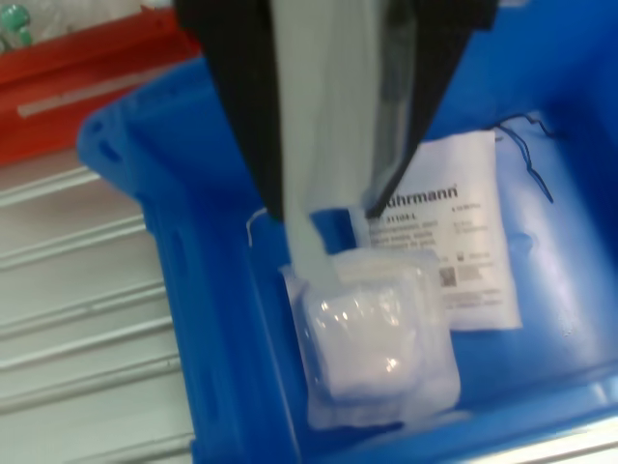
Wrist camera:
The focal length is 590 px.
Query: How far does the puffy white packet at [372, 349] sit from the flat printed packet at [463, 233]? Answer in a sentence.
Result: Going straight from the flat printed packet at [463, 233] to the puffy white packet at [372, 349] covers 6.6 cm.
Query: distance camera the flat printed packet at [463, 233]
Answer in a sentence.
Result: The flat printed packet at [463, 233] has a depth from the camera of 26.0 cm.
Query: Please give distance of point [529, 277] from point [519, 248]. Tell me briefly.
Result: The Euclidean distance from point [529, 277] to point [519, 248] measures 1.5 cm.
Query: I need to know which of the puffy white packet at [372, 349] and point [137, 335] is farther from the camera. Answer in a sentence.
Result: Checking the puffy white packet at [372, 349] against point [137, 335], the farther from the camera turns out to be point [137, 335].
